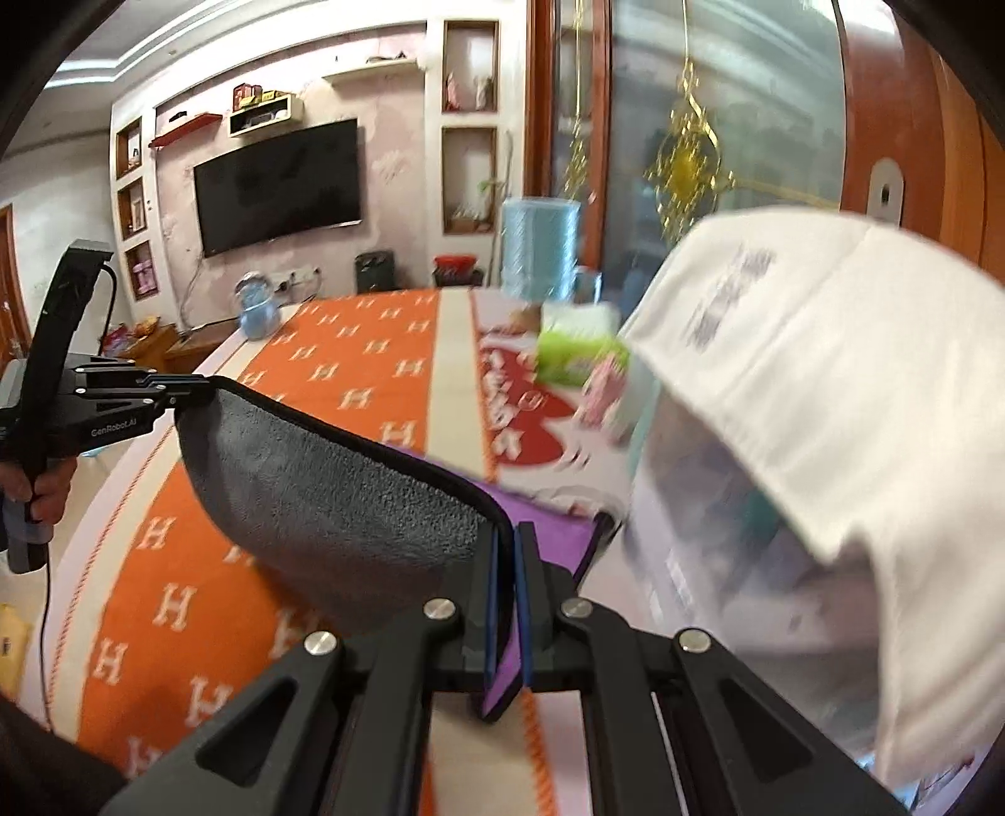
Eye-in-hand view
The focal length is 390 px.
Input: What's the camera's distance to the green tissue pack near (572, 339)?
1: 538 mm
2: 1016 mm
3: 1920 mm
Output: 1
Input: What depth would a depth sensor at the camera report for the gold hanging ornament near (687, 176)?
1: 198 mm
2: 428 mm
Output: 2
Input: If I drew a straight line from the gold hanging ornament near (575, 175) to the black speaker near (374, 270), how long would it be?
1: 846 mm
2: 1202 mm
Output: 2
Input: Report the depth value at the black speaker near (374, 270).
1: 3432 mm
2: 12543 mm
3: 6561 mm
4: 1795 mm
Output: 4
